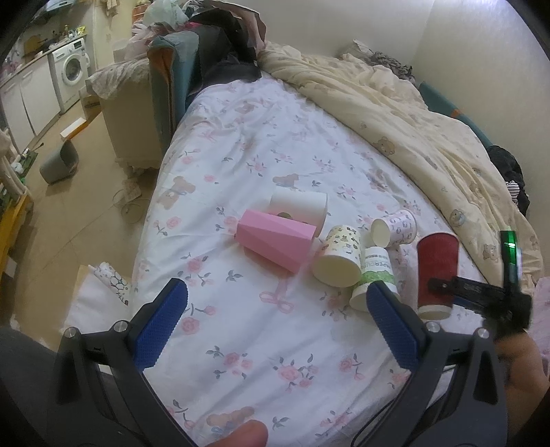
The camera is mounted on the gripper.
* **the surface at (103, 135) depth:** 102.9 centimeters
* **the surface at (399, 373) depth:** 20.9 centimeters
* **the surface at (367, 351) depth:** 24.0 centimeters
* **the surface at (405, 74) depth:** 111.9 centimeters
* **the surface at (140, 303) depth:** 20.1 centimeters
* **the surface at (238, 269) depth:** 27.4 centimeters
